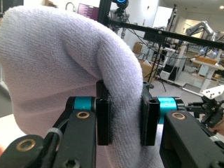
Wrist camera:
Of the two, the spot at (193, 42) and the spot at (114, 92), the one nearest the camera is the spot at (114, 92).
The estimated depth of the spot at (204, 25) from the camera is 2.802 meters.
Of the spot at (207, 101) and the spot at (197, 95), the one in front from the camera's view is the spot at (207, 101).
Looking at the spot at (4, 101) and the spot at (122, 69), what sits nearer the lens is the spot at (122, 69).
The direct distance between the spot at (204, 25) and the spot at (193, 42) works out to 2.193 meters.
